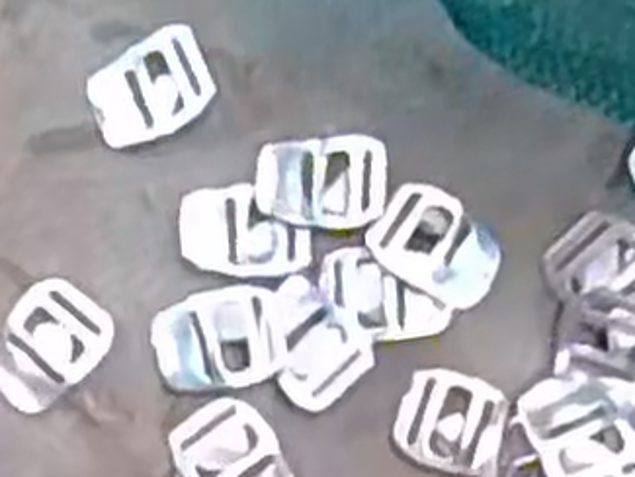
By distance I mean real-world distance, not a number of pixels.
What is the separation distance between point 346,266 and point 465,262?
3.6 cm

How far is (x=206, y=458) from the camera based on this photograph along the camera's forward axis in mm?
439

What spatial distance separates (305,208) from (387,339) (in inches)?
1.85

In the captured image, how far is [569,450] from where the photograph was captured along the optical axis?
428 mm

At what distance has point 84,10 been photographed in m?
0.464

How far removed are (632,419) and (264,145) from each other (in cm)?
13.8

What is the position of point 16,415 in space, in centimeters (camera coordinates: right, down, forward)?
(-9.2, 5.4, 44.4)

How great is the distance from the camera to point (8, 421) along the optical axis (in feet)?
1.459

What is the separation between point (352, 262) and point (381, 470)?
0.063 meters

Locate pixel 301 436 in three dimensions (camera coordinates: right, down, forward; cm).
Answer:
(-0.5, 6.0, 44.2)

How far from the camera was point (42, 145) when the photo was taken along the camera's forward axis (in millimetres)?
459

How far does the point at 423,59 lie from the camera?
18.25 inches

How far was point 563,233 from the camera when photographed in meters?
0.453

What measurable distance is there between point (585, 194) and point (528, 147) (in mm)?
23

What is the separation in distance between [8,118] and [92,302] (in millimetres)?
65

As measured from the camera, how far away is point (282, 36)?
0.462m

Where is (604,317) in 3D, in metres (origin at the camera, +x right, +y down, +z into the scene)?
(0.085, 0.024, 0.444)

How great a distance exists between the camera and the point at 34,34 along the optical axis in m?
0.464
